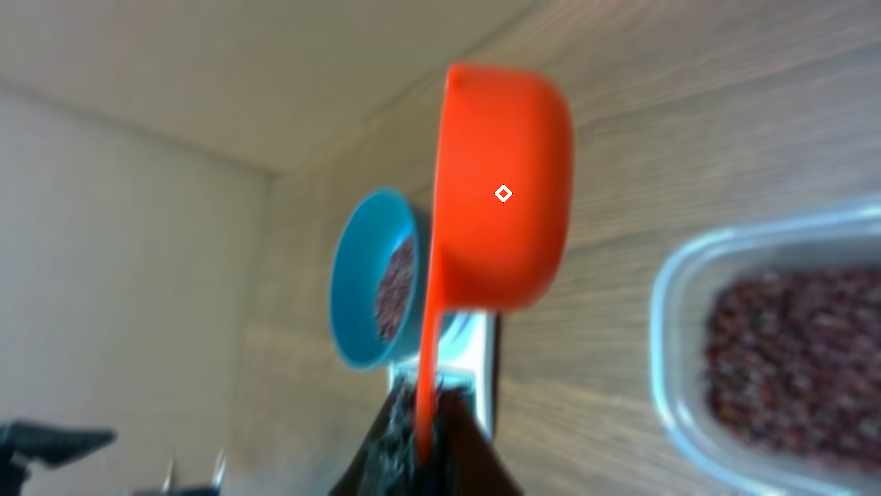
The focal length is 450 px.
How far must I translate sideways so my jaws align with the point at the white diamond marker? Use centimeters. 1.4 to the right
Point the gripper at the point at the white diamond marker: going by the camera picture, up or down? up
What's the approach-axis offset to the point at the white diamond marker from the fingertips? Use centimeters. 1.7
